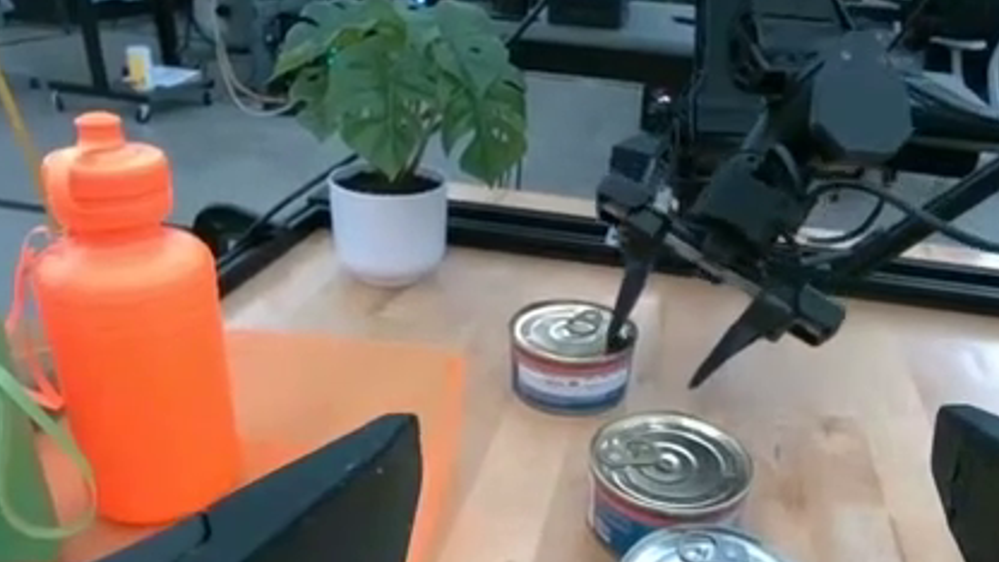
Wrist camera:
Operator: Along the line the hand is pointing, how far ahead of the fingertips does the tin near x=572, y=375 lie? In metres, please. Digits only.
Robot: 0.346
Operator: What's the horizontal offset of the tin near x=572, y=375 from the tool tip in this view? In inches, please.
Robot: left 1.2
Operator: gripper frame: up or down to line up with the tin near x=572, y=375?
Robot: down
